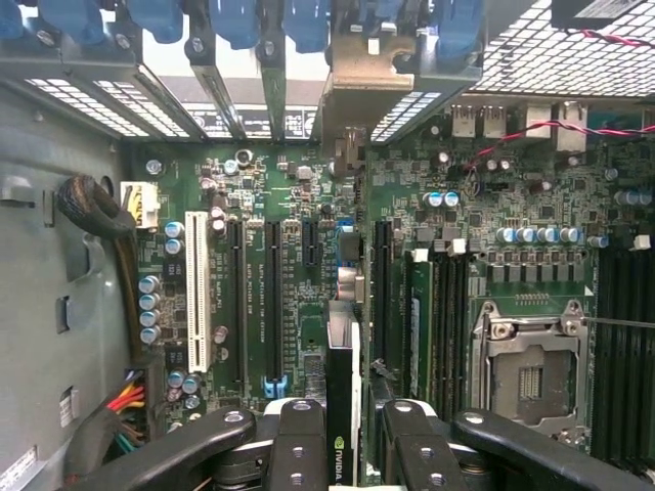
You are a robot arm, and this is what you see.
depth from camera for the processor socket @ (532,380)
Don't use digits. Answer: ten inches
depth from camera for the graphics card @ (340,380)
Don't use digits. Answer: five inches
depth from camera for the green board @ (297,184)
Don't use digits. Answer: nine inches
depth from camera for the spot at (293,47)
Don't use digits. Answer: four inches
